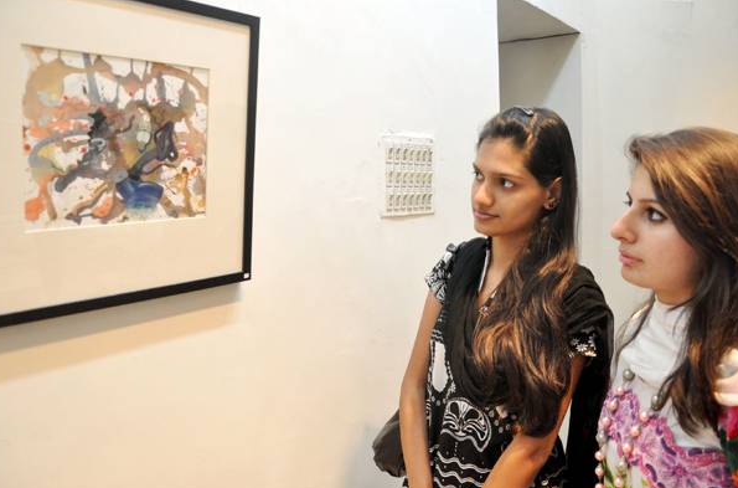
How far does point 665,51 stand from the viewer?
2.44 metres

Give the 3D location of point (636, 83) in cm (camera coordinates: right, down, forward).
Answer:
(119, -71, 251)

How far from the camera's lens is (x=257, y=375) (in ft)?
3.71

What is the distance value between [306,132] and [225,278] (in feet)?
1.24

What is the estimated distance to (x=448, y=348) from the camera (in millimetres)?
1091

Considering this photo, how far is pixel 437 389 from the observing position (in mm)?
1240

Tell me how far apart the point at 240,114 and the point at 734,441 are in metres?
0.89

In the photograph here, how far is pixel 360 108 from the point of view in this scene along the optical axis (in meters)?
1.34

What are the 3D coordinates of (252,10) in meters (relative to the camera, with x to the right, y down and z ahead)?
(-0.22, -0.45, 1.07)

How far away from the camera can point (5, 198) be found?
74 centimetres

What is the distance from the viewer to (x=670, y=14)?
242 cm

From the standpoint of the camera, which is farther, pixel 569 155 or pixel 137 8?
pixel 569 155

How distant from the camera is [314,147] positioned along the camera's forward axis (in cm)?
123

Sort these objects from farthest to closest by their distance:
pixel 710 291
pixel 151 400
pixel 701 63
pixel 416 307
pixel 701 63
pixel 416 307
pixel 151 400
pixel 710 291

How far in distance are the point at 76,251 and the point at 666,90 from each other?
247 centimetres

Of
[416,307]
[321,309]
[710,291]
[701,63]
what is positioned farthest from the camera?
[701,63]

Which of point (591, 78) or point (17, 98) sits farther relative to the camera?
point (591, 78)

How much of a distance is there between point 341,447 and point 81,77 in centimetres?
97

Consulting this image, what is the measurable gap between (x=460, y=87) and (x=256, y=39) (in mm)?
806

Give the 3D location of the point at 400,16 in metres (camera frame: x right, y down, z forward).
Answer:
(0.08, -0.58, 1.45)

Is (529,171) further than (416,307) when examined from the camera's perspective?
No

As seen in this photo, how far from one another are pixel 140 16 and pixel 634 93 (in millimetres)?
2275

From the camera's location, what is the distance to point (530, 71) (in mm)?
2607
